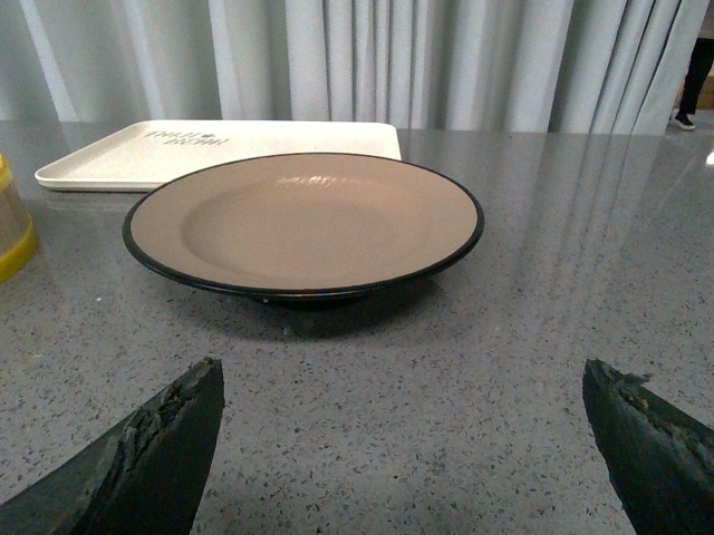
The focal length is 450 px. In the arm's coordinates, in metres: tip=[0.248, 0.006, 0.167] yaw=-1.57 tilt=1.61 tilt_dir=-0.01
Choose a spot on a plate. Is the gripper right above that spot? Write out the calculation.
Plate: at (302, 217)
Where the gripper would land: below the image
Offset right in the image ≈ -0.049 m
Offset up in the image ≈ 0.234 m
Image right, in the arm's axes = (cos(yaw), sin(yaw)) = (cos(-1.57), sin(-1.57)) = (0.001, -1.000)
Image up, in the arm's axes = (-sin(yaw), cos(yaw)) = (1.000, 0.001)
Move = offset right × image right + offset up × image up = -0.049 × (0.001, -1.000) + 0.234 × (1.000, 0.001) = (0.234, 0.049) m
Goal = tip + move = (0.248, 0.006) + (0.234, 0.049) = (0.482, 0.055) m
Length of the move = √(0.234² + 0.049²) = 0.239 m
Lined up (within 0.02 m)? 0.239 ≥ 0.02, so no
